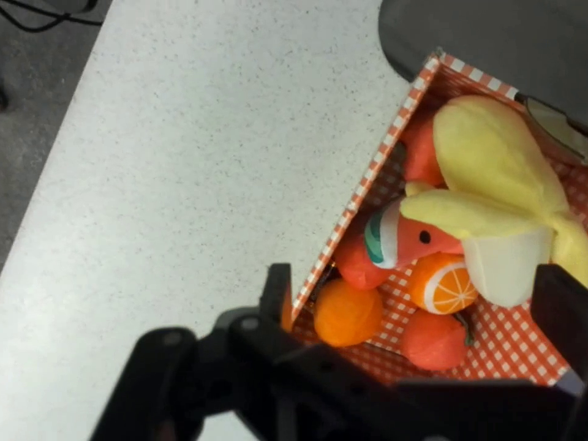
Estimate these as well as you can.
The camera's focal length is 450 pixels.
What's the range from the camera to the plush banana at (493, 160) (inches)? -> About 8.5 in from the camera.
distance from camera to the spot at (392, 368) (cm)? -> About 38.0 cm from the camera.
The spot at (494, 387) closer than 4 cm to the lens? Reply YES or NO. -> NO
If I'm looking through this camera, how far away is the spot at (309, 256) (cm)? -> Roughly 38.1 cm from the viewpoint.
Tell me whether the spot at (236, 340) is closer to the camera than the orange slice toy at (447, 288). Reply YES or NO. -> YES
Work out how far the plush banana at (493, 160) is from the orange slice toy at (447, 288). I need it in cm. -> About 12.6 cm.
